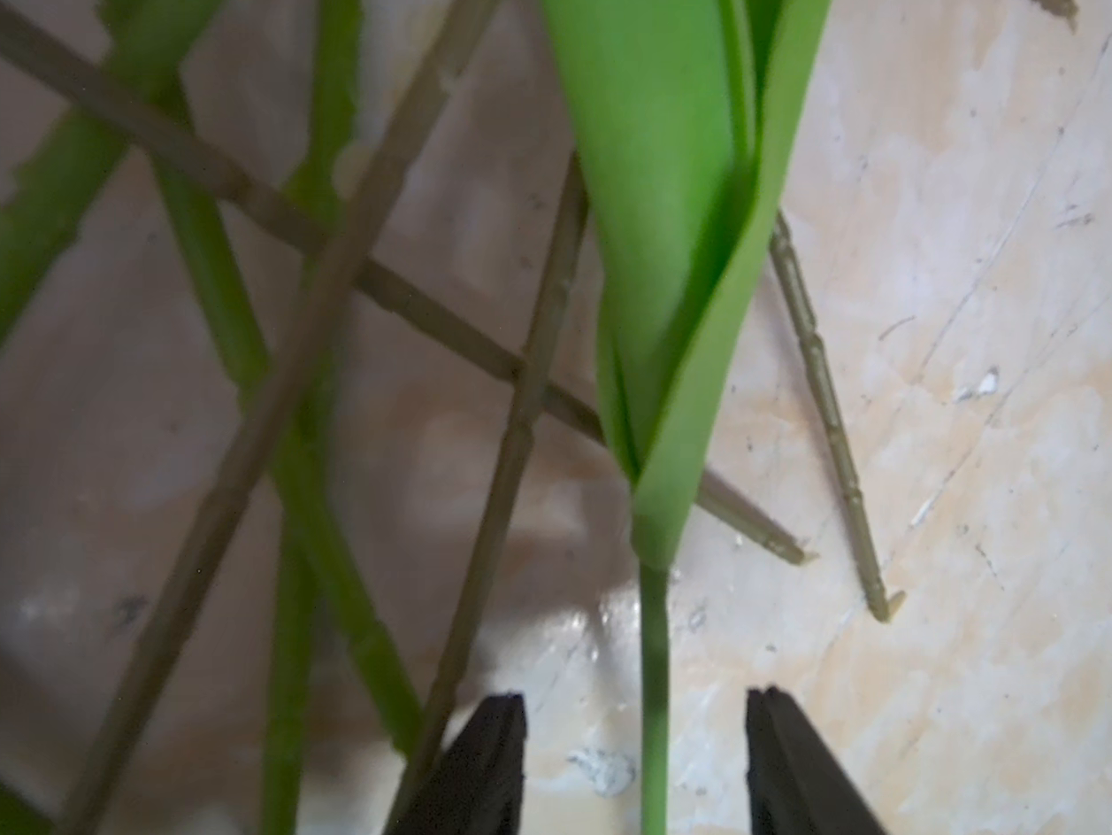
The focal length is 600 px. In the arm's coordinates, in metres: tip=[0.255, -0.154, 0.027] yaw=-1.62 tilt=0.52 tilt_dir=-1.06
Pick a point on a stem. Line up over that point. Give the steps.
Stem: pixel (786, 263)
Spot straight below the gripper: (589, 656)
Gap right in the picture ≈ 0.039 m
Gap up in the picture ≈ 0.067 m
Picture right, in the arm's axes = (cos(yaw), sin(yaw)) = (cos(-1.62), sin(-1.62)) = (-0.049, -0.999)
Picture up, in the arm's axes = (-sin(yaw), cos(yaw)) = (0.999, -0.049)
Move = gap right * picture right + gap up * picture up = 0.039 * (-0.049, -0.999) + 0.067 * (0.999, -0.049) = (0.065, -0.042) m
Target = tip + move = (0.255, -0.154) + (0.065, -0.042) = (0.320, -0.196) m
Length of the move = sqrt(0.065^2 + (-0.042)^2) = 0.077 m
Lined up before moving (within 0.02 m)? 0.077 >= 0.02, so no
